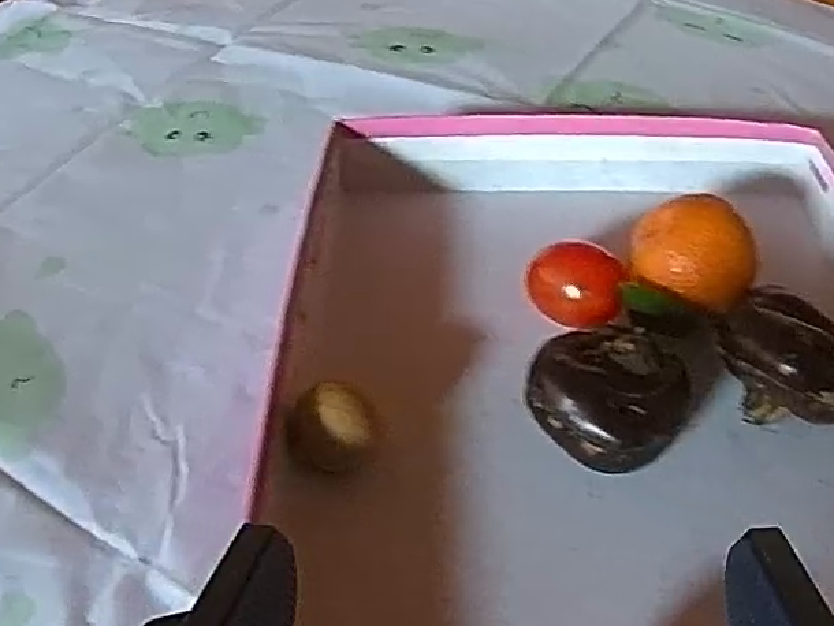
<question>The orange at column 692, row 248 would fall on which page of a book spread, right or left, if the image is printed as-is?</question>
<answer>right</answer>
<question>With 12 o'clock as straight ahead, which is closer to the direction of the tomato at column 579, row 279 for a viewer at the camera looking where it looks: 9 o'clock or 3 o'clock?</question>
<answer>3 o'clock</answer>
